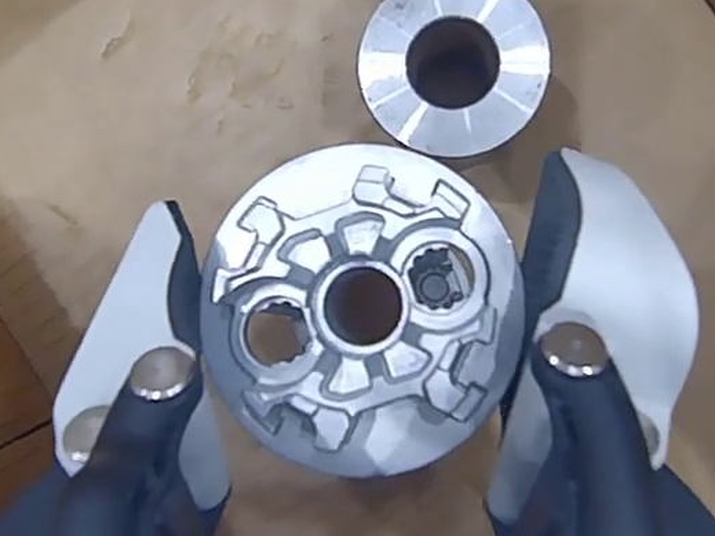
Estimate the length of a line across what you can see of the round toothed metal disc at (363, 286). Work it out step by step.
Real size ≈ 5.4 cm
Endpoints: (363, 145), (363, 476)
Size in the image = 476 − 145 = 331 px
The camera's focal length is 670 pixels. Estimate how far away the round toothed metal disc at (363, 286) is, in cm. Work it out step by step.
Distance from the camera = focal length × real size / size in the image = 670 × 5.4 / 331 = 10.9 cm
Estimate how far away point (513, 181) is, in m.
0.178
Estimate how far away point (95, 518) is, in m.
0.069
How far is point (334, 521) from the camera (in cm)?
18.4
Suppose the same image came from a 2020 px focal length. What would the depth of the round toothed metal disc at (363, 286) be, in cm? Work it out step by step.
Distance from the camera = focal length × real size / size in the image = 2020 × 5.4 / 331 = 33.0 cm
